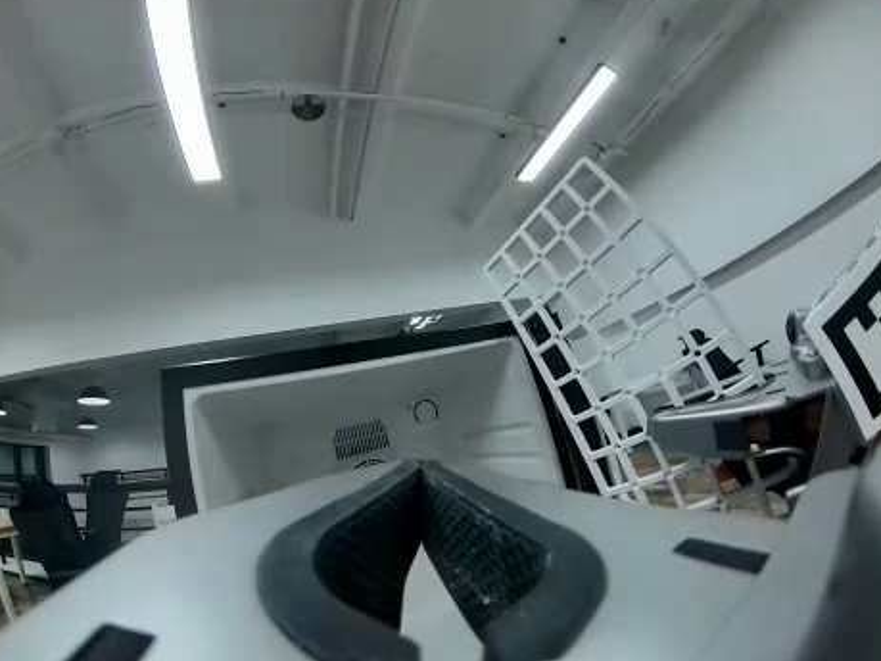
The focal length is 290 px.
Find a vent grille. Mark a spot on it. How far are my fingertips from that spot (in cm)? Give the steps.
Where the fingertips would meet: at (435, 457), depth ≈ 11.0 cm
Vent grille: at (359, 439), depth ≈ 44.3 cm
Ahead = object depth - fingertip depth = 44.3 - 11.0 = 33.3 cm
Right of the fingertips ≈ -9.8 cm
Down from the fingertips ≈ 13.2 cm
Straight-line distance = sqrt(ahead^2 + right^2 + down^2) = sqrt(33.3^2 + (-9.8)^2 + 13.2^2) = 37.1 cm
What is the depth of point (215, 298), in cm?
246.3
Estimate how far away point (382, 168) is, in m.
2.71
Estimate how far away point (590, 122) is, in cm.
222.3
